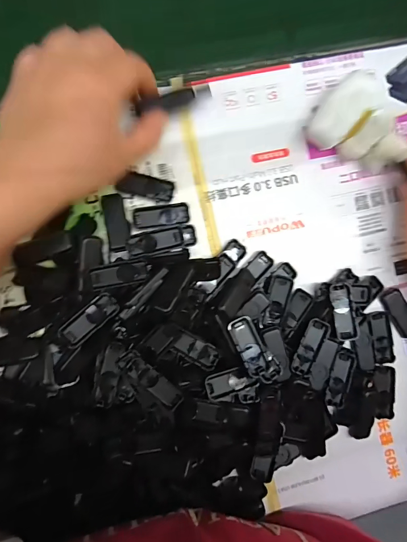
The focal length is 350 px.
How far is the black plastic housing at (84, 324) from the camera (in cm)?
25.8
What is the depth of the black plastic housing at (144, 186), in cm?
28.3
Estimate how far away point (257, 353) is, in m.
0.268
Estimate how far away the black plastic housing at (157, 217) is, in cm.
28.0
